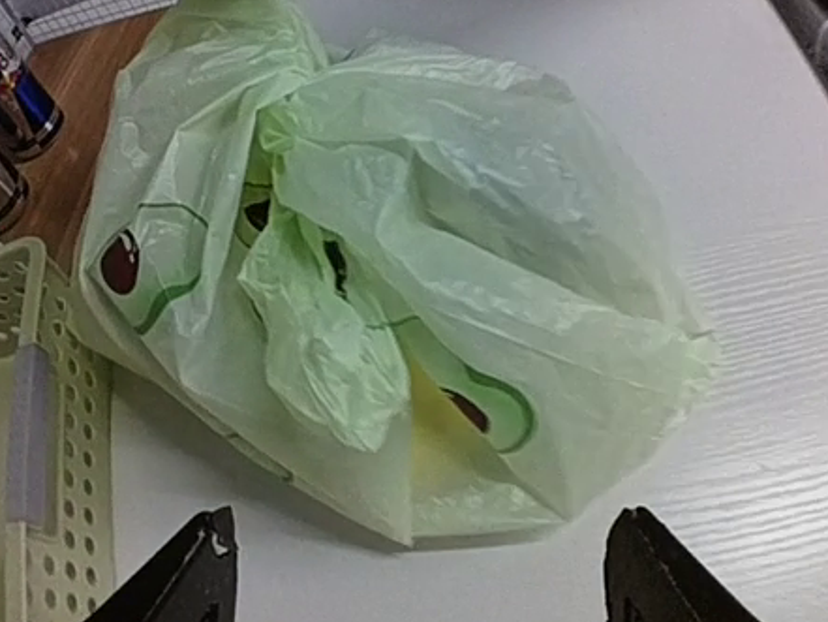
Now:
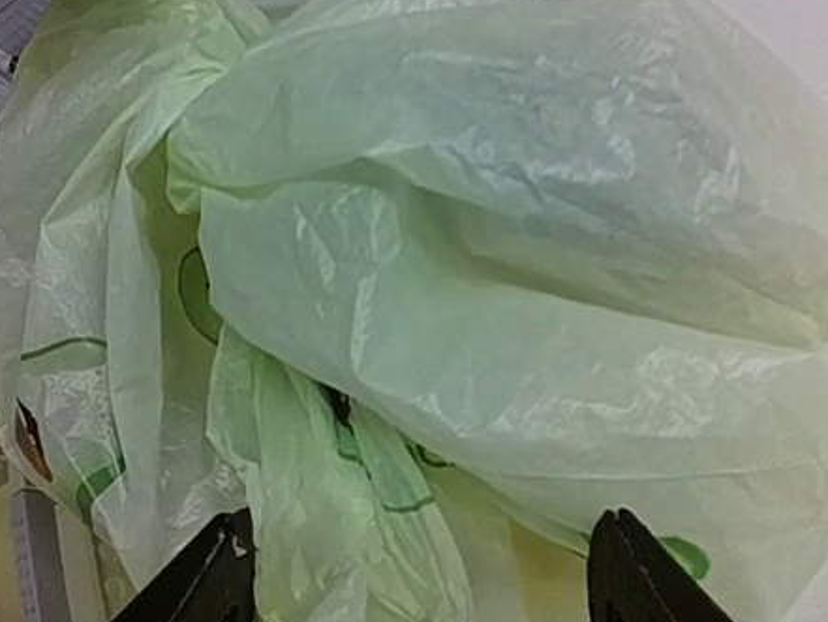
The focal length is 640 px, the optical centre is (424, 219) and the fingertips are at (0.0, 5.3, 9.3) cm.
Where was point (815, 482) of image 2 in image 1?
[605, 392]
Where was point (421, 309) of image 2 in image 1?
[405, 224]
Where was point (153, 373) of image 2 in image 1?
[227, 235]
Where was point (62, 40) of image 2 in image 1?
[197, 23]
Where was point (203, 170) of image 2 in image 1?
[299, 126]
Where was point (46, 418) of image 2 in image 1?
[146, 246]
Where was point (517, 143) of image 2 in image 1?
[476, 154]
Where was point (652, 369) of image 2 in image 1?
[520, 286]
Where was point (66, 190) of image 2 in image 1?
[199, 115]
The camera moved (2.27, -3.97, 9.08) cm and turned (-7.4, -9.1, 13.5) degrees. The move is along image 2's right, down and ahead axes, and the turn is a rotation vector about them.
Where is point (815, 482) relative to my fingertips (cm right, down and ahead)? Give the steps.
In image 1: (605, 392)
Lens distortion: too large to triangulate
Depth ~ 10.8 cm
Right of the camera ~ 8.1 cm
Down from the camera ~ 5.4 cm
From the fingertips = (right, down, depth) - fingertips = (8.1, 5.4, 10.8) - (0.0, 5.3, 9.3) = (8.1, 0.1, 1.5) cm
Between the fingers? no
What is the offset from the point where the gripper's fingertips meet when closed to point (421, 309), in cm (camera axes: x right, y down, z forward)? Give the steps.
In image 1: (405, 224)
Lens distortion: small
Without the rotation = (405, 224) rotated by (7.4, 9.1, -13.5) degrees = (498, 134)
Parallax in y = 134 - 309 = -175 px
Pixels from centre = 134 - 219 = -85 px
Depth = (focal length * move down - pixels from centre * move ahead) / parallax = (640 * (-3.97) - (-85) * 9.08) / (-175) = (-2540.8 - (-771.8)) / (-175) = -1769 / (-175) = 10.1 cm
Right of the camera = (x - centre x) * depth / focal length = (421 - 424) * 10.1 / 640 = 0.0 cm
Down from the camera = (y - centre y) * depth / focal length = (309 - 219) * 10.1 / 640 = 1.4 cm
From the fingertips = (right, down, depth) - fingertips = (0.0, 1.4, 10.1) - (0.0, 5.3, 9.3) = (0.0, -3.9, 0.8) cm
Between the fingers? no
